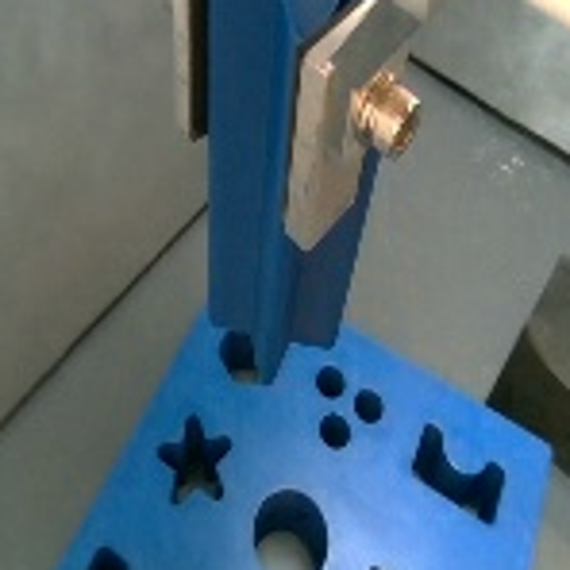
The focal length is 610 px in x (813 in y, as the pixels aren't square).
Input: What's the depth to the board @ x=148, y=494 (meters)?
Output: Around 0.350 m.
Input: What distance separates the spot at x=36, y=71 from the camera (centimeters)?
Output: About 42.3 cm from the camera.
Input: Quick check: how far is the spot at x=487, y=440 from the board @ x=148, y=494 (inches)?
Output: Somewhere around 8.2 in.
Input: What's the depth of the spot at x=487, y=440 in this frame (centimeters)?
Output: It's about 38.5 cm away.
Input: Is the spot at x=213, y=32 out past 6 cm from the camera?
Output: Yes.
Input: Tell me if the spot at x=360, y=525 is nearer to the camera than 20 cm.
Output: No.
